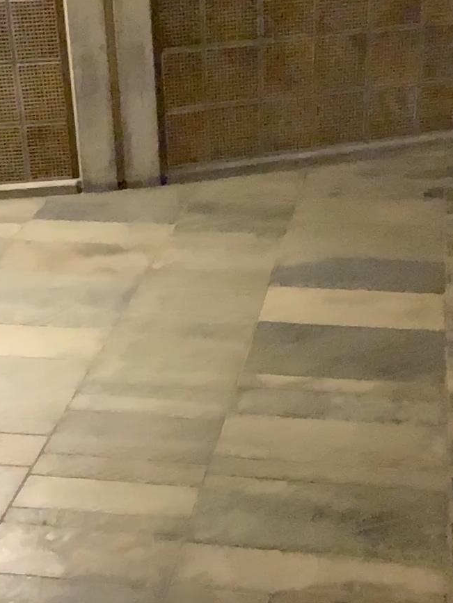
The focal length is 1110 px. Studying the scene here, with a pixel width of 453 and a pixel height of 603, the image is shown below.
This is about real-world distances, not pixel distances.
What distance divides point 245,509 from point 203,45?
2599mm

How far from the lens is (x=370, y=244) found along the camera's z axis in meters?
4.16

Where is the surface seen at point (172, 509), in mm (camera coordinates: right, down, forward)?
(-131, 503, 2658)

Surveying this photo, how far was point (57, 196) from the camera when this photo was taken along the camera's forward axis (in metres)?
4.67

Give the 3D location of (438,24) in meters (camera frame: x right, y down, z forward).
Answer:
(0.95, -1.24, 4.97)

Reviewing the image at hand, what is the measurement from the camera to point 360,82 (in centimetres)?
498

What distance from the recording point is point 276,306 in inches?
145

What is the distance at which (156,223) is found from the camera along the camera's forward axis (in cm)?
441

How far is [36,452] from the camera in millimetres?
2911

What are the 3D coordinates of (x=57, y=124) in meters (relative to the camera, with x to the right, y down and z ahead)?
(-0.71, -0.75, 4.66)

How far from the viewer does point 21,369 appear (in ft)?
10.9

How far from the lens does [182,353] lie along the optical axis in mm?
3397

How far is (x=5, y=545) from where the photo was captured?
8.35ft
